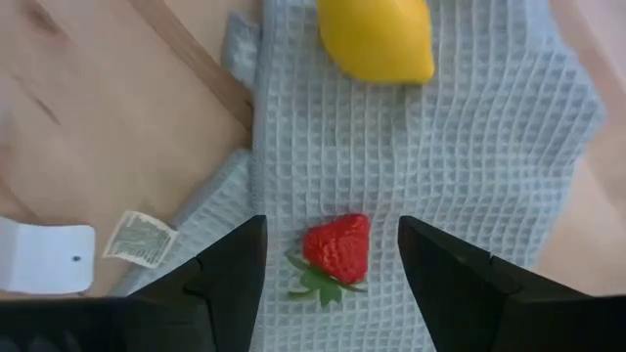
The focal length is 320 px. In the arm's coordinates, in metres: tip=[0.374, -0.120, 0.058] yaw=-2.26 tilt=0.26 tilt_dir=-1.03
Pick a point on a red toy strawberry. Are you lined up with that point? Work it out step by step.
Red toy strawberry: pixel (335, 245)
Where the gripper would land: (319, 196)
Error right in the image: about 0.008 m
Error up in the image: about -0.025 m
Image right, in the arm's axes = (cos(yaw), sin(yaw)) = (cos(-2.26), sin(-2.26)) = (-0.636, -0.772)
Image up, in the arm's axes = (-sin(yaw), cos(yaw)) = (0.772, -0.636)
Move = error right * image right + error up * image up = 0.008 * (-0.636, -0.772) + (-0.025) * (0.772, -0.636) = (-0.024, 0.010) m
Target = tip + move = (0.374, -0.120) + (-0.024, 0.010) = (0.350, -0.110) m
Distance to move = sqrt((-0.024)^2 + 0.010^2) = 0.026 m
Lined up (within 0.02 m)? 0.026 >= 0.02, so no
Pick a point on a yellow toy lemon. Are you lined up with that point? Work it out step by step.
Yellow toy lemon: pixel (375, 30)
Where the gripper would land: (319, 196)
Error right in the image: about 0.022 m
Error up in the image: about 0.079 m
Image right, in the arm's axes = (cos(yaw), sin(yaw)) = (cos(-2.26), sin(-2.26)) = (-0.636, -0.772)
Image up, in the arm's axes = (-sin(yaw), cos(yaw)) = (0.772, -0.636)
Move = error right * image right + error up * image up = 0.022 * (-0.636, -0.772) + 0.079 * (0.772, -0.636) = (0.047, -0.067) m
Target = tip + move = (0.374, -0.120) + (0.047, -0.067) = (0.421, -0.187) m
Distance to move = sqrt(0.047^2 + (-0.067)^2) = 0.082 m
Lined up (within 0.02 m)? 0.082 >= 0.02, so no
